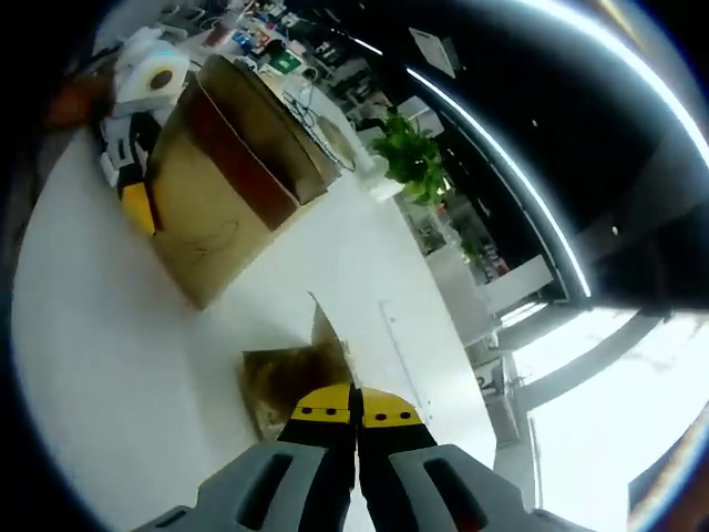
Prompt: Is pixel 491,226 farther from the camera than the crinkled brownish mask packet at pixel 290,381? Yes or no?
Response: Yes

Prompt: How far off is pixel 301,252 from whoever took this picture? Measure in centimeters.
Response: 34.9 cm

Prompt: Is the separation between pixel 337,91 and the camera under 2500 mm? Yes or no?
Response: No

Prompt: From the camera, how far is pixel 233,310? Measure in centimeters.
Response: 20.5 cm

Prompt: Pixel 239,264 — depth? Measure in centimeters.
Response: 13.7 cm

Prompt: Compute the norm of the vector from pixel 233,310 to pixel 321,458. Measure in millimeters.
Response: 196 mm

